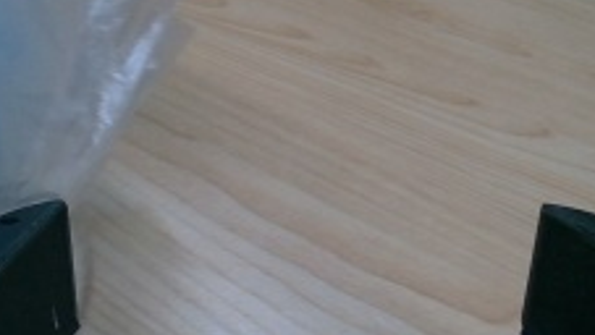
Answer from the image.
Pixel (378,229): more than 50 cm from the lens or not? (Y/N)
N
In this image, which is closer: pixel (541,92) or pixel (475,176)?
pixel (475,176)
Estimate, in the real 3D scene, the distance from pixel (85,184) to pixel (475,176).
approximately 14.8 cm
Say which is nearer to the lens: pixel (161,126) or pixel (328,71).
pixel (161,126)
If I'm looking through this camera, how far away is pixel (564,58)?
approximately 30.0 cm
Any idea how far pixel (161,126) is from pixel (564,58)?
approximately 20.6 cm
